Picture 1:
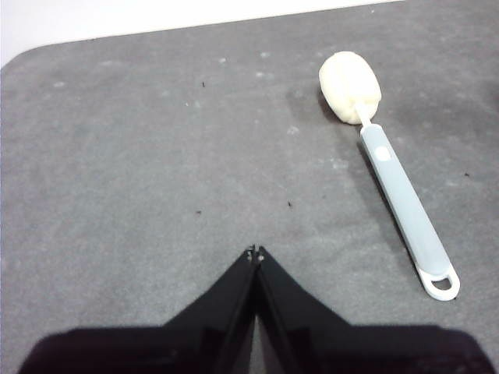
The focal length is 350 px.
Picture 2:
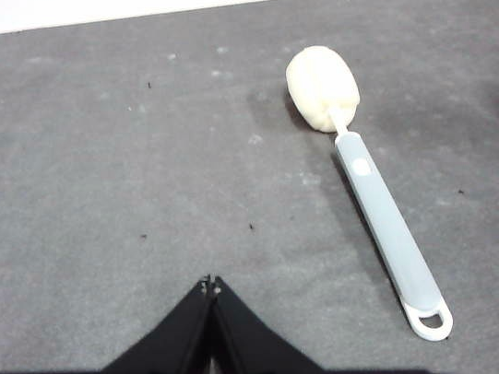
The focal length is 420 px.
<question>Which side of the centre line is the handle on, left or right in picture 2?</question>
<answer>Right.</answer>
